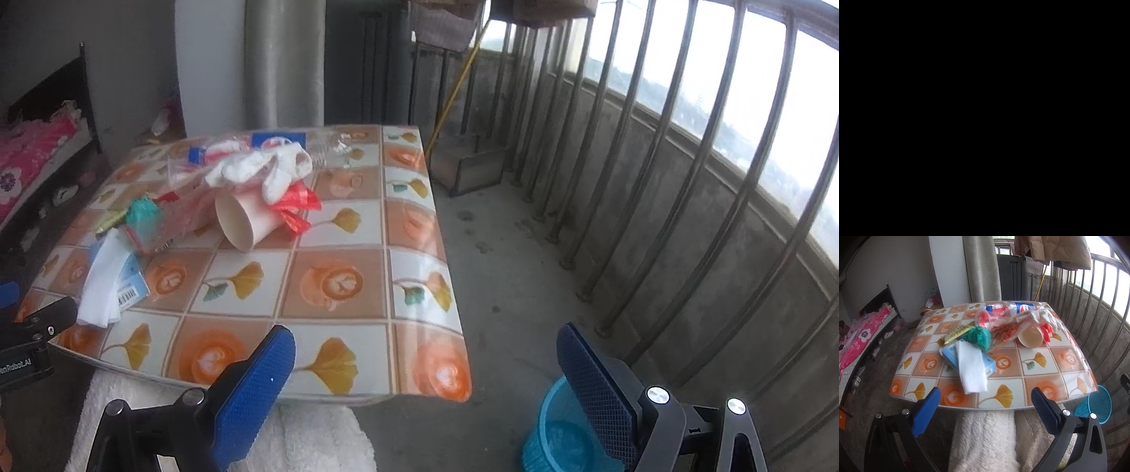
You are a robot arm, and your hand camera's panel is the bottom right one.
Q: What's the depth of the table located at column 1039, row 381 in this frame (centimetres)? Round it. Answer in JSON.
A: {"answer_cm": 22}
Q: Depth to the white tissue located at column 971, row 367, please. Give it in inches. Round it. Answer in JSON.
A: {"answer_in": 9}
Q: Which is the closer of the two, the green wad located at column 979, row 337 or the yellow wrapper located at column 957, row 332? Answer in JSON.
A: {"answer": "green wad"}
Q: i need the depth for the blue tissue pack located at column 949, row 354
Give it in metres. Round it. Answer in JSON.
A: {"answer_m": 0.26}
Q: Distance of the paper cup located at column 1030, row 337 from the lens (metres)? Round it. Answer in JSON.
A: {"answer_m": 0.28}
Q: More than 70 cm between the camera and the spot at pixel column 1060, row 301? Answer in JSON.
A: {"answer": true}
